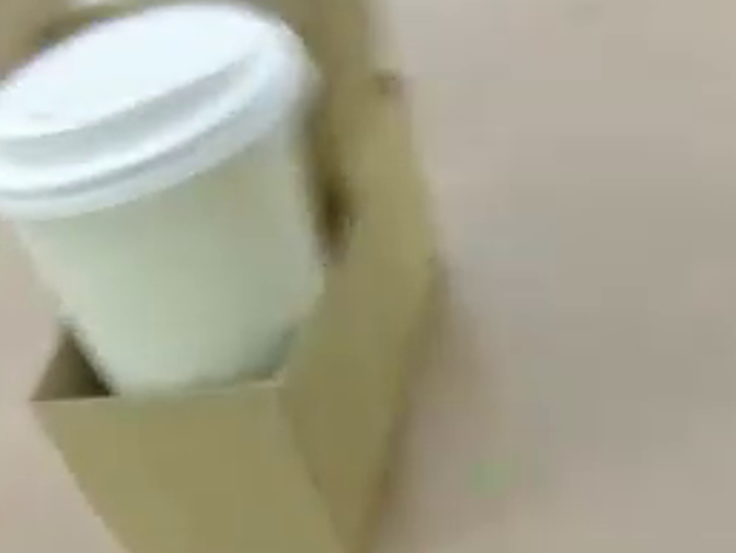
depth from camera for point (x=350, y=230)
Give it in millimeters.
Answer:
337 millimeters
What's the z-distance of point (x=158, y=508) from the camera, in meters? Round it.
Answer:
0.33 meters
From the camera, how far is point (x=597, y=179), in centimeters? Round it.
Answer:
48 centimeters
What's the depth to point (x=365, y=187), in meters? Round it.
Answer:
0.35 meters
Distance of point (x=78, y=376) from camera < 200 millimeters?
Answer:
No
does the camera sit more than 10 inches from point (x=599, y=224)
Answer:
Yes
